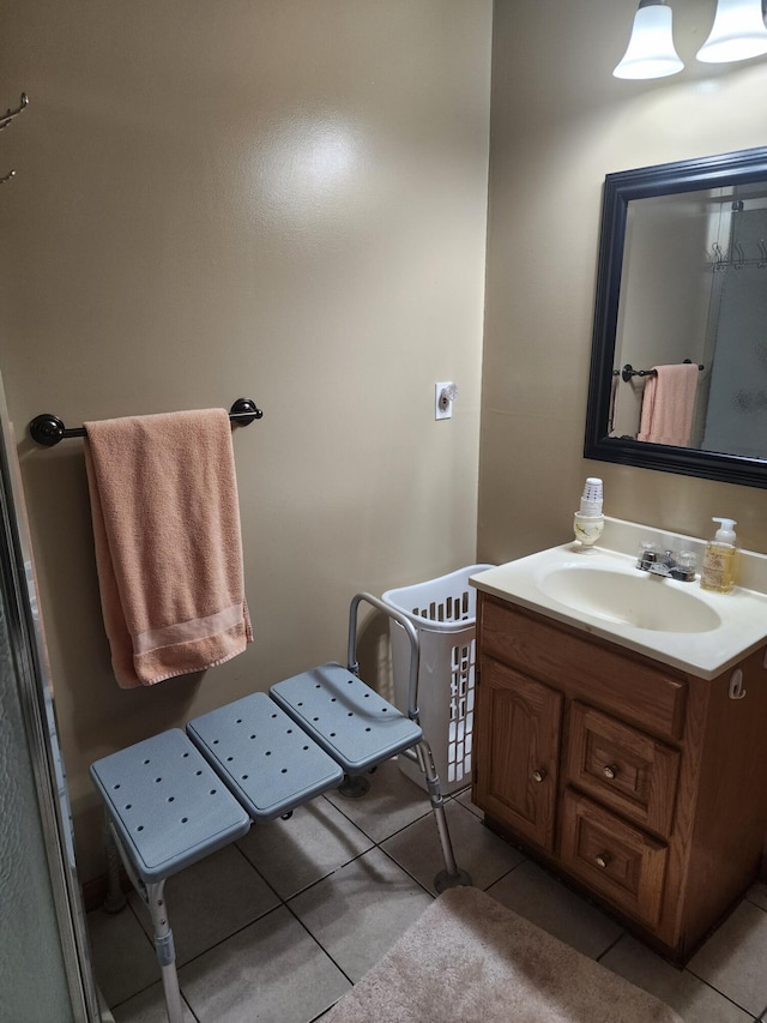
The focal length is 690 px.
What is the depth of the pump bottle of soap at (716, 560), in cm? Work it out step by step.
Edge pixels: (726, 518), (716, 592)
Actual size: about 16.9 cm
Size in pixels = sqrt((726 - 716)^2 + (592 - 518)^2) = 75 px
Depth = focal length * actual size / size in pixels = 690 * 16.9 / 75 = 155.5 cm
